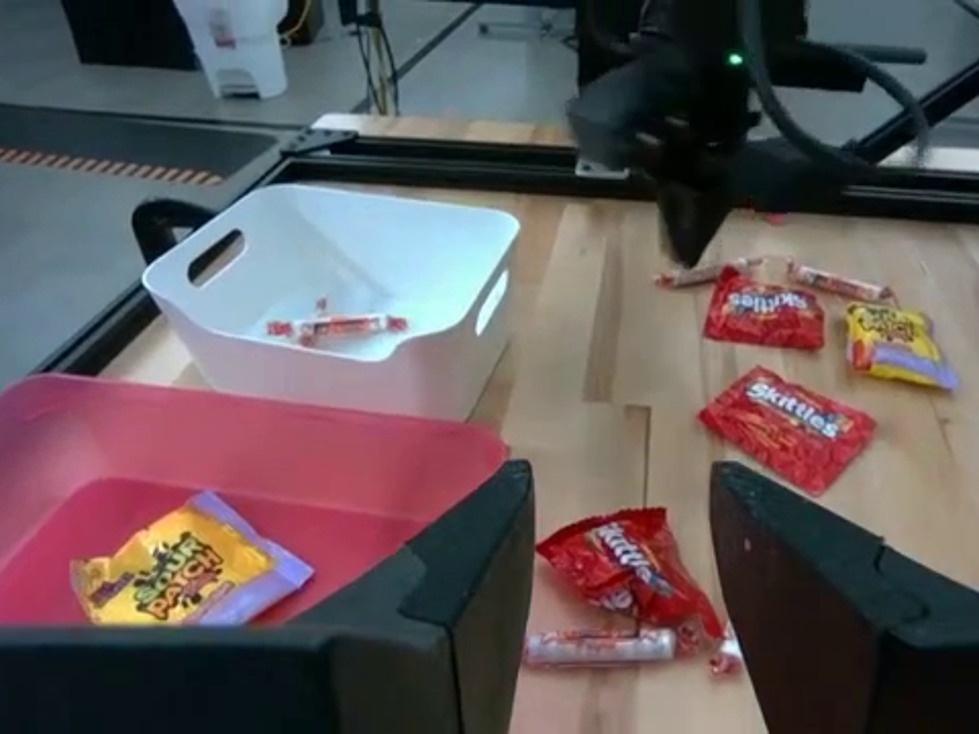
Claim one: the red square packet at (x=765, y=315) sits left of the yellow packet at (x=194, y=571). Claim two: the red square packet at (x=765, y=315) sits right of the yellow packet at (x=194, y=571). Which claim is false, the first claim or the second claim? The first claim
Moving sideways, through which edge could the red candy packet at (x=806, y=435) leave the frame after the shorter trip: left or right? Right
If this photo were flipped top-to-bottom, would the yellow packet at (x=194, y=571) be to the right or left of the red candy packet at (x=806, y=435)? Left
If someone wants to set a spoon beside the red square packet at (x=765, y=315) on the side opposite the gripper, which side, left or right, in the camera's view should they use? Right
